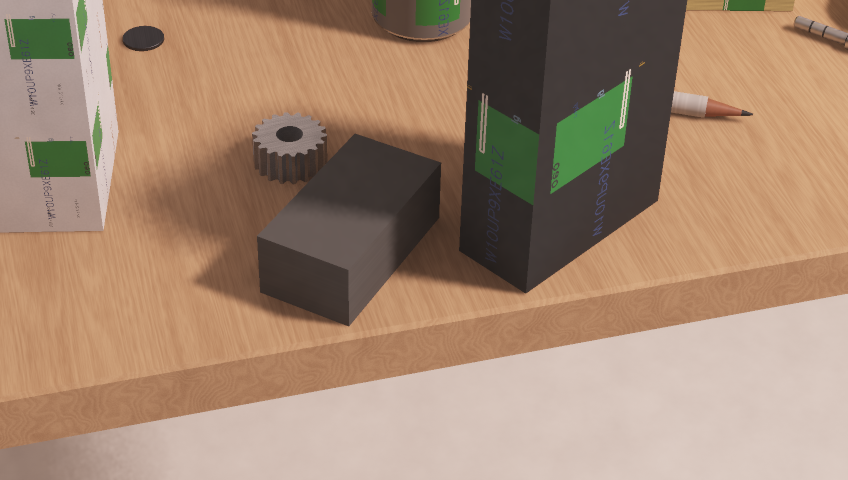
> How far into the scene is the gear at pixel <289, 147>, counting from the camera? Answer in a sentence.
From where the picture was taken, the gear at pixel <289, 147> is about 74.4 cm away.
> Is the coin at pixel <143, 38> or the block at pixel <349, 229> the nearer one? Answer in a sentence.
Of the block at pixel <349, 229> and the coin at pixel <143, 38>, the one nearer the lens is the block.
> What distance separates the spot at <421, 87> from the camera? Answer in a sentence.
The estimated depth of the spot at <421, 87> from the camera is 81.1 cm.
> Between the gear at pixel <289, 147> and the spot at <295, 143>, what's the distance? Answer in a sentence.
The real-world distance between the gear at pixel <289, 147> and the spot at <295, 143> is approximately 0.4 cm.
> i need the depth for the spot at <295, 143>
Answer in a sentence.
From the viewpoint of this photo, the spot at <295, 143> is 74.7 cm away.
